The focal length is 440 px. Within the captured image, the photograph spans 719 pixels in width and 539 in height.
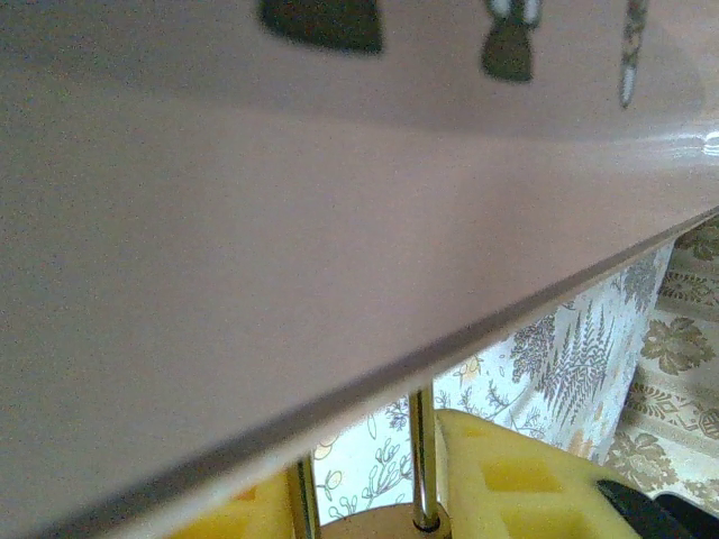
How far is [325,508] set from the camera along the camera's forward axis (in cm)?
15.5

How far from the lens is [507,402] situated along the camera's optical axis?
0.818 feet

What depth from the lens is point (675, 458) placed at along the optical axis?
18.47 inches

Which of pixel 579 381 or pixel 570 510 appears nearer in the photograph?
pixel 570 510

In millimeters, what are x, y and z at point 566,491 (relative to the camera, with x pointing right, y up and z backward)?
(28, -31, -60)

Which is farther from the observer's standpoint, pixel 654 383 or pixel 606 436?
pixel 654 383

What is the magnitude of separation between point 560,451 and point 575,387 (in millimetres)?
302

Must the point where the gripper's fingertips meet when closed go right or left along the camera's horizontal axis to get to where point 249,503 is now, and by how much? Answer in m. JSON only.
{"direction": "left", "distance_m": 0.017}

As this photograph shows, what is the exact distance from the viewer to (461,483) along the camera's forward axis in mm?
63

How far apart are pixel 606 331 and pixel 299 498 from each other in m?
0.36

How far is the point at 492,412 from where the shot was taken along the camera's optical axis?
238 mm

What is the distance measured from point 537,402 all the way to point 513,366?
2.25 inches

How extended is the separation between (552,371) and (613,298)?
0.12m

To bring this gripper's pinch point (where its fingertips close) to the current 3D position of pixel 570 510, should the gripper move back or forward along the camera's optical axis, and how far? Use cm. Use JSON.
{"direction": "back", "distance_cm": 3.6}

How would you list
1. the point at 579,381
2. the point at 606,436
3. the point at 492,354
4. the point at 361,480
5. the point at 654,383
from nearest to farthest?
the point at 361,480 → the point at 492,354 → the point at 579,381 → the point at 606,436 → the point at 654,383

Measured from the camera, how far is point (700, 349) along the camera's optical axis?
487 mm

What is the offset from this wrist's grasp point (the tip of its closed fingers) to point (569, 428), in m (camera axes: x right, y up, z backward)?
(0.162, -0.092, -0.252)

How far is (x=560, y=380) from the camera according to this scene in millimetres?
305

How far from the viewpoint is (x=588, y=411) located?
37.3 cm

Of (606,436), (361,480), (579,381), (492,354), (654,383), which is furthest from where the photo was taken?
(654,383)

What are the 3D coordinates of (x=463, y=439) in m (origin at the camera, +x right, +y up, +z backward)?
(0.017, -0.029, -0.075)

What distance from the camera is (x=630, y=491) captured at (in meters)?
0.06

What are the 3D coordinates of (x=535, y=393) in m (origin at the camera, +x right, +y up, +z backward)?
(0.109, -0.078, -0.277)

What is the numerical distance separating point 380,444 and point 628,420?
1.535 feet

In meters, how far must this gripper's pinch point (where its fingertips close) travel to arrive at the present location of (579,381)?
0.30

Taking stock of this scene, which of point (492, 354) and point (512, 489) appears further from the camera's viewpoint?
point (492, 354)
